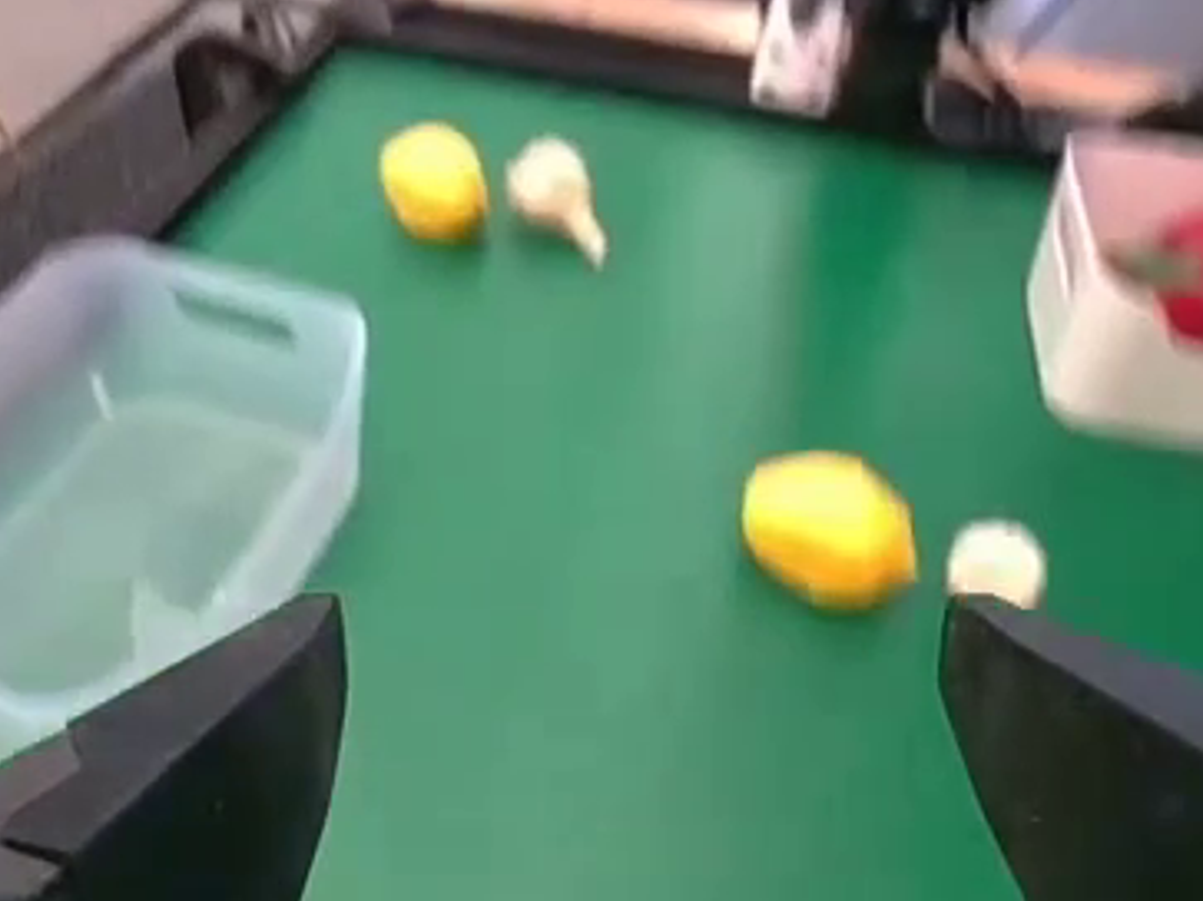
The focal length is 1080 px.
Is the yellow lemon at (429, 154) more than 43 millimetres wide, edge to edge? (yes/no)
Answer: Yes
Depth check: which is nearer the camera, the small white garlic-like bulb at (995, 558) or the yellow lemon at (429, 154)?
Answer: small white garlic-like bulb
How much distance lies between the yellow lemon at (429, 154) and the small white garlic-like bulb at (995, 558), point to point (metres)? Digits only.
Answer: 0.359
